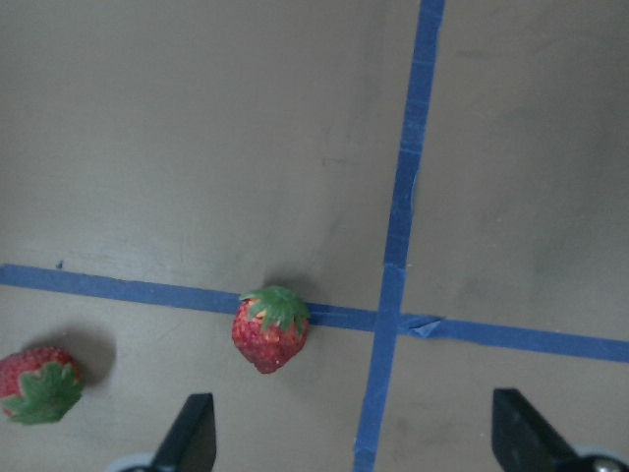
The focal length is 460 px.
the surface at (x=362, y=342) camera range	20.7 centimetres
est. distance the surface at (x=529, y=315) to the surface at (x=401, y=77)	11.9 centimetres
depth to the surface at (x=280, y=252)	20.2 centimetres
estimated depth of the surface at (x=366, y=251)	20.2 centimetres
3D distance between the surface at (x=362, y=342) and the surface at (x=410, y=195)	7.0 centimetres
